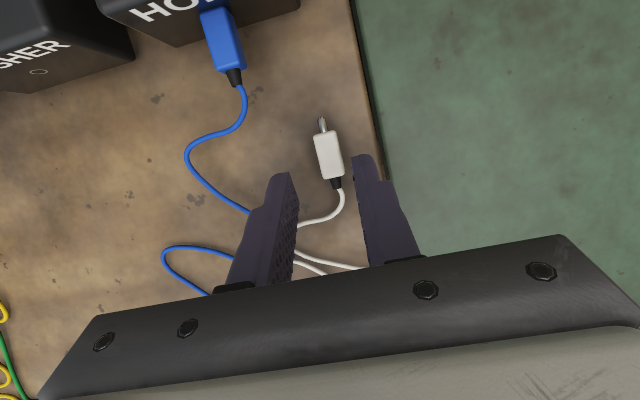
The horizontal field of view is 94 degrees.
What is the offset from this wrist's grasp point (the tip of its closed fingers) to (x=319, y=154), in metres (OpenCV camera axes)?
(-0.002, -0.018, 0.027)

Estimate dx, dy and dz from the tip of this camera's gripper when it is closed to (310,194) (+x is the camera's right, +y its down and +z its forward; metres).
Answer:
(-0.008, 0.006, 0.048)

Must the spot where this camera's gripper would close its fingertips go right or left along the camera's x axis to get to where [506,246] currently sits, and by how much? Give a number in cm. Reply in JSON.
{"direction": "right", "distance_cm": 3.6}

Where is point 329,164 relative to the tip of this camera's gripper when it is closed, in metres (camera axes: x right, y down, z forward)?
(0.004, -0.012, 0.028)

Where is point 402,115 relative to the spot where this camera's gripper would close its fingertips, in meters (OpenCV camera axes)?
(0.049, -0.042, 0.031)

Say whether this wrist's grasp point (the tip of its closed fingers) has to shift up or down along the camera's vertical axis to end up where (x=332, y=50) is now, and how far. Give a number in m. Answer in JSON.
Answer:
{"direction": "up", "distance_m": 0.080}

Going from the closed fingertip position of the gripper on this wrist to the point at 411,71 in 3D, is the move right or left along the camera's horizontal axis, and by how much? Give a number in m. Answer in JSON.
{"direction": "right", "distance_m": 0.052}

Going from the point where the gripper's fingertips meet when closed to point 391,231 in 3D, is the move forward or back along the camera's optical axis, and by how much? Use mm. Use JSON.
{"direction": "back", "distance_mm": 60}

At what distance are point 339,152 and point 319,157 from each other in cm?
1.2

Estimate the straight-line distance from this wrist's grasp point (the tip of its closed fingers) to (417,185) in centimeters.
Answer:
7.3

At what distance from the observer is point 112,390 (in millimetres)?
58

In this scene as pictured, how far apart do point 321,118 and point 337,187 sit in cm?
4.3

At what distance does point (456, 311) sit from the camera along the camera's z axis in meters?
0.052

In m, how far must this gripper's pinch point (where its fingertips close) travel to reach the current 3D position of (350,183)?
0.048

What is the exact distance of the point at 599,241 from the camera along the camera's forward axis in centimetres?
19.1

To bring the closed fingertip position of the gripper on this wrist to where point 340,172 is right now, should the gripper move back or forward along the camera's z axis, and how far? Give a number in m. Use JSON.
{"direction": "forward", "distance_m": 0.029}

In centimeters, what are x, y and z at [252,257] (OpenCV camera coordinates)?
(-2.2, 1.9, 9.8)

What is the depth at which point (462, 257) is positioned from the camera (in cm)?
6.2

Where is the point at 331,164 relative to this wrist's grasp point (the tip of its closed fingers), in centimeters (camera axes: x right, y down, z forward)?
(0.5, -1.2, 2.8)
